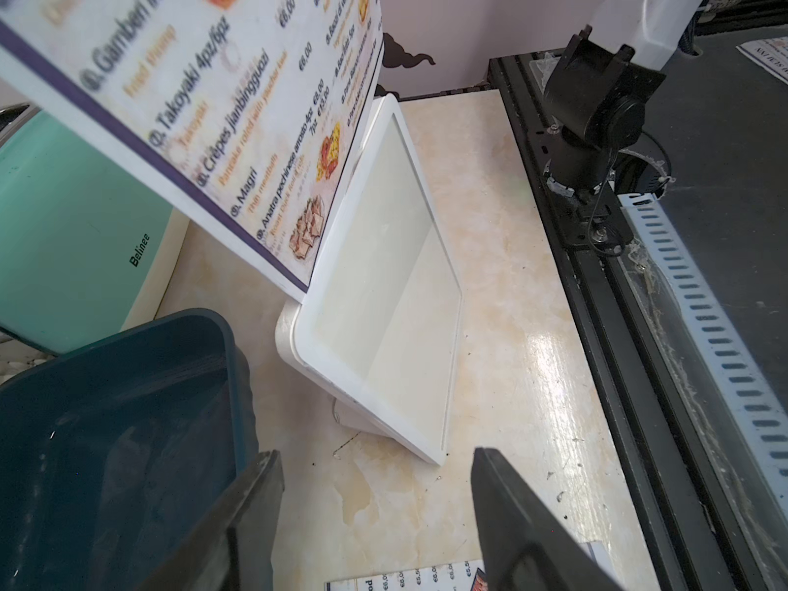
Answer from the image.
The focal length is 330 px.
How far to the side of the end effector does the dark teal rectangular plastic tray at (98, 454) lie? Report lengths in m.

left by 0.274

From the camera's perspective on the wrist, up or down to point at the menu at (229, 87)?

up

I'm aiming for the menu at (229, 87): left or right from here?

left

Is the menu at (229, 87) beyond where the jaws end up after a 0.09m advance along their pointing direction? True or false?

False

would 0.1m of forward travel leave the gripper short of the dark teal rectangular plastic tray
True or false?

True

